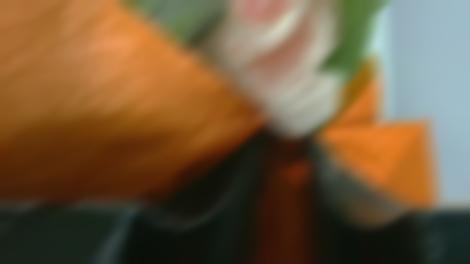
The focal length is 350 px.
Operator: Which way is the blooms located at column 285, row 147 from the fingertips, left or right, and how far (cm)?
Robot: right by 0.2
